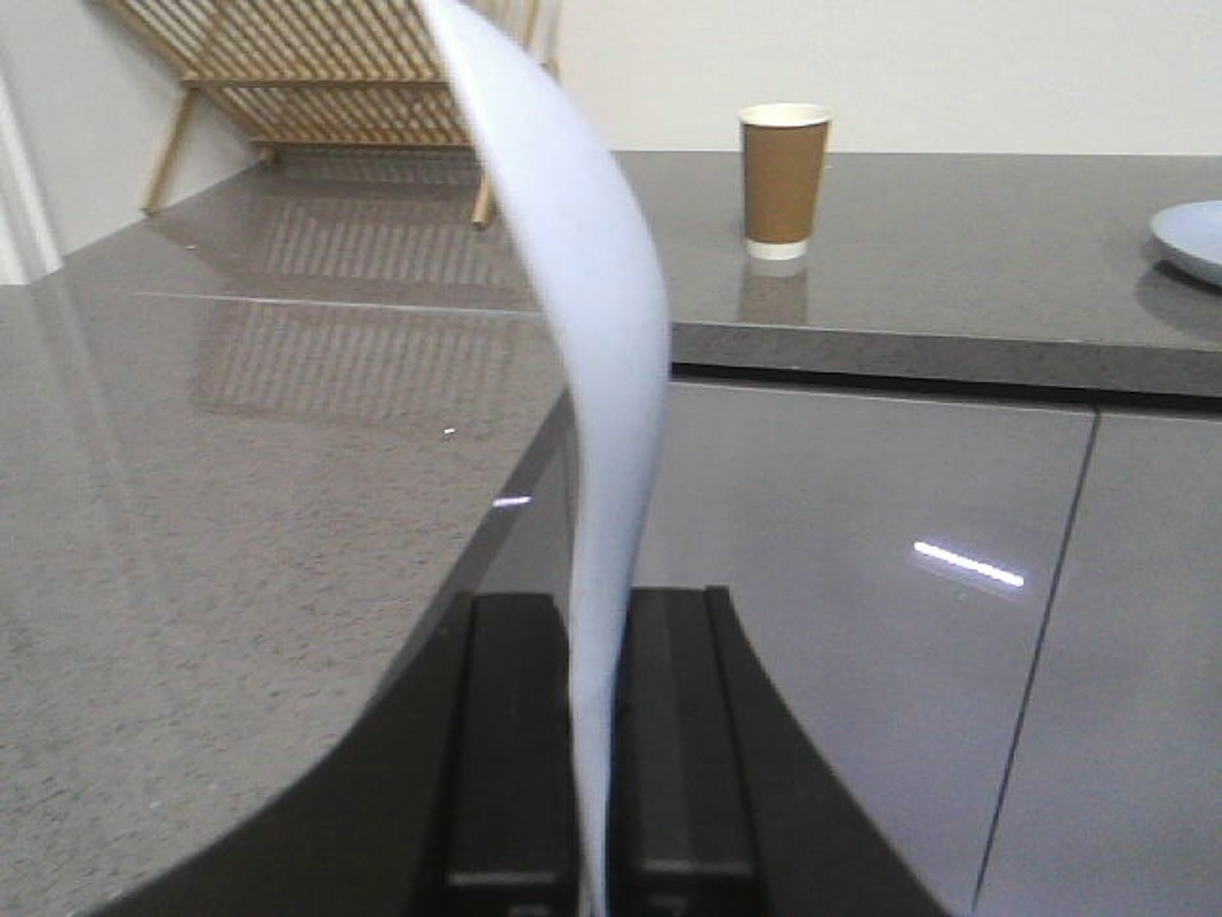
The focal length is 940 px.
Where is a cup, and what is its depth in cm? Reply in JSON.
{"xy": [787, 132], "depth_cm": 85.0}
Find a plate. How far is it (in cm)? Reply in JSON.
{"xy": [1186, 230], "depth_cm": 90.7}
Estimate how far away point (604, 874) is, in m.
0.09
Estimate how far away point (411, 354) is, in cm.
79.2
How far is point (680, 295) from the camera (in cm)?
85.4
